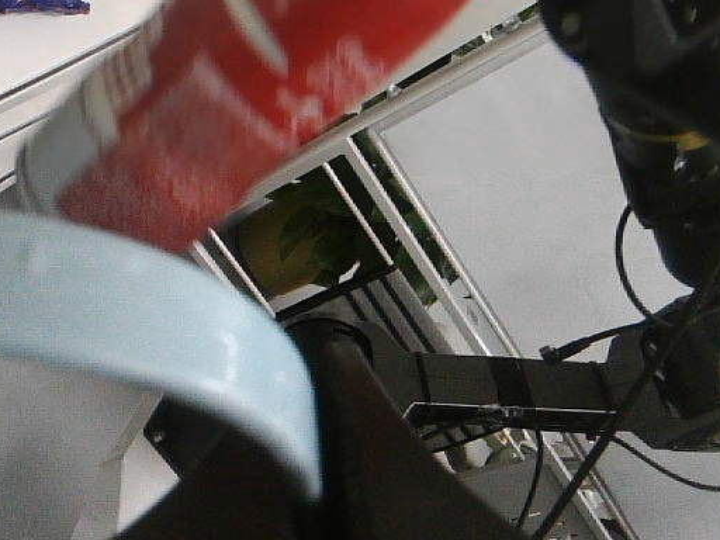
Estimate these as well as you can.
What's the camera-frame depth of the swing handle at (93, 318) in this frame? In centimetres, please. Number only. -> 6.9
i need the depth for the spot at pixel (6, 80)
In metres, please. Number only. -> 0.583
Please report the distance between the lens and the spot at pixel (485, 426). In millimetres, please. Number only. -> 573
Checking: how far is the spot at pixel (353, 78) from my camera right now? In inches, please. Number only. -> 6.0
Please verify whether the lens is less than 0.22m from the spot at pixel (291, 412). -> yes
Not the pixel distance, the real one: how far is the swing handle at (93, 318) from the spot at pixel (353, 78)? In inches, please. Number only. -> 4.0
